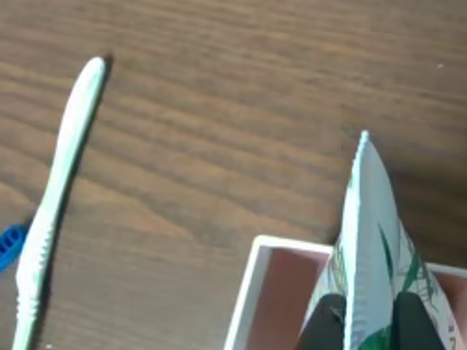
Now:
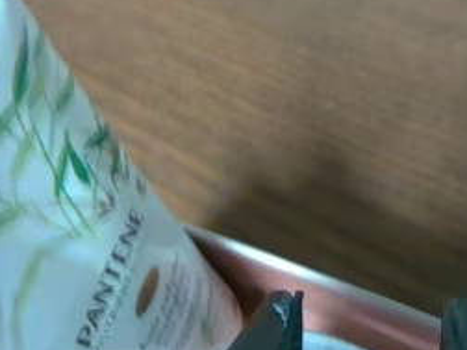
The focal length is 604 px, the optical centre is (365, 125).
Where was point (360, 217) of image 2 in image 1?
out of view
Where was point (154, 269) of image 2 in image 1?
hidden
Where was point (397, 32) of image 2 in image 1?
out of view
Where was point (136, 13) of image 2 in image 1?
[209, 8]
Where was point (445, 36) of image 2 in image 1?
out of view
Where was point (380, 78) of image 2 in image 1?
out of view
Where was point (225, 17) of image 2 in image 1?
out of view
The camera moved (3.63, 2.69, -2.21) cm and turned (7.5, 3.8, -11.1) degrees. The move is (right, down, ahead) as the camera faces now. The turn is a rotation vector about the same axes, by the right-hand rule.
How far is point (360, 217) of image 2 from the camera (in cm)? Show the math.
Same point in image 1: out of view, so can't triangulate
Depth by eye ≈ 29.3 cm
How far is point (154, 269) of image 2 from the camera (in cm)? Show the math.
Same point in image 1: hidden, so can't triangulate
Depth by eye ≈ 15.4 cm
